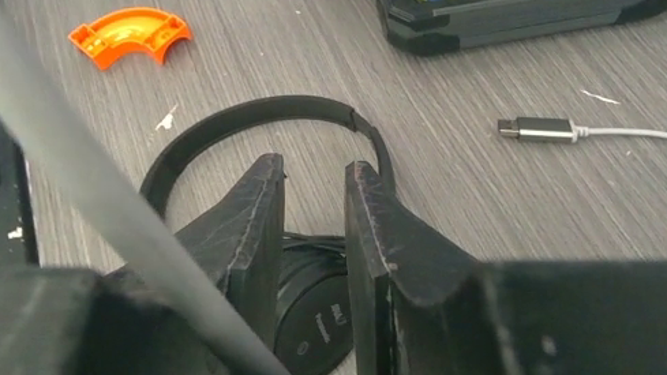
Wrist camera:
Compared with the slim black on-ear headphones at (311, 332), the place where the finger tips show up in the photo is higher.
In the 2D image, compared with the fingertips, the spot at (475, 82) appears higher.
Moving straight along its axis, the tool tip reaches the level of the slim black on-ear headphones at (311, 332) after 1.6 centimetres.
